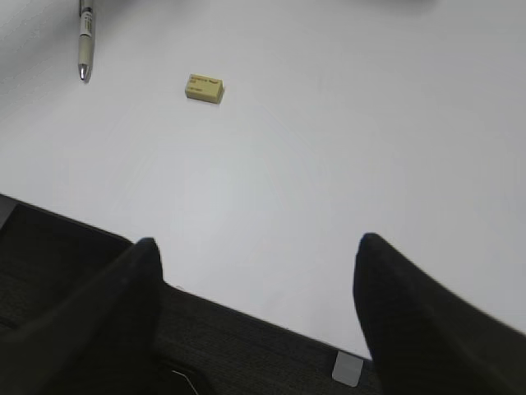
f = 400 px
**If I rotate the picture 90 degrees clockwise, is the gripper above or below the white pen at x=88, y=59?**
below

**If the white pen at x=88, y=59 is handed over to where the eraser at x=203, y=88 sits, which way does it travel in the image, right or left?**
right

